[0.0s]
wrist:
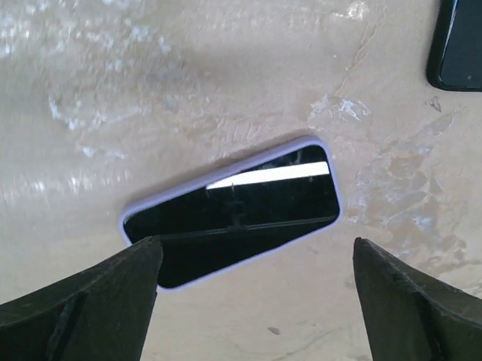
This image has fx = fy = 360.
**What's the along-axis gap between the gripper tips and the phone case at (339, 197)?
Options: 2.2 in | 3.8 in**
3.8 in

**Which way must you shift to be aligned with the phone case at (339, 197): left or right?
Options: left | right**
right

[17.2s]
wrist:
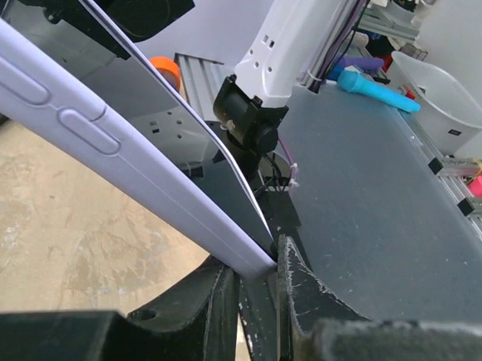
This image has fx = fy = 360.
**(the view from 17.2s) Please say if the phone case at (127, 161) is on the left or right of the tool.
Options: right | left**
left

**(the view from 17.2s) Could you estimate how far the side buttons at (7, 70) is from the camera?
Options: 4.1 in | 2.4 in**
2.4 in

